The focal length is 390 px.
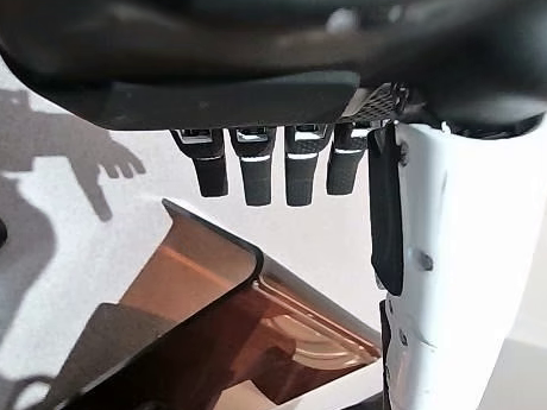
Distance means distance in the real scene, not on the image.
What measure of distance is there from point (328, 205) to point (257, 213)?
0.22 m

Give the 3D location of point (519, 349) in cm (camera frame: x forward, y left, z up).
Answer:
(155.2, -101.7, -60.1)

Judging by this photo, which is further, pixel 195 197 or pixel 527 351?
pixel 527 351

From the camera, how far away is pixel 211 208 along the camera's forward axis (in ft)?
2.43

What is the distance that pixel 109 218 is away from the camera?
62.2 centimetres

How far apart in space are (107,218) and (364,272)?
0.70 m

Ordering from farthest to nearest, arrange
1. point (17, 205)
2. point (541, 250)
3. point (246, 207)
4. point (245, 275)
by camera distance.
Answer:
point (541, 250), point (246, 207), point (17, 205), point (245, 275)

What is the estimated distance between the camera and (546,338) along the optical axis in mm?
1542

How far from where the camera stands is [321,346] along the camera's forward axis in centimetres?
48.5

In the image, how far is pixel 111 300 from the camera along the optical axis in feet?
2.05

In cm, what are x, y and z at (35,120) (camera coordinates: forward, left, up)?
(55.7, 33.8, 11.9)

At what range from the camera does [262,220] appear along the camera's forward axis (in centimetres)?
82.3

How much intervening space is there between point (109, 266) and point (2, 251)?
0.14 m

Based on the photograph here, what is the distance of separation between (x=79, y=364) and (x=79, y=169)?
30.5 centimetres

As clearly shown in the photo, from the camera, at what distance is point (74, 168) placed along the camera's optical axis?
0.59 meters

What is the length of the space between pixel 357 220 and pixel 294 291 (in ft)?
2.16

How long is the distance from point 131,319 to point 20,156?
300 mm

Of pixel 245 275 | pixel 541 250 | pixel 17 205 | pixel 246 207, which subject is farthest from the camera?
pixel 541 250

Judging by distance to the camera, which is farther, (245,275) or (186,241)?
(186,241)

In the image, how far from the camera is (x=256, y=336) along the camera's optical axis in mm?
442

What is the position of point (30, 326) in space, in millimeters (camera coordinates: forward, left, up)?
(555, 354, -177)

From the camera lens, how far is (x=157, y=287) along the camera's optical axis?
26.50 inches

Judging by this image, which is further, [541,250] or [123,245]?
[541,250]
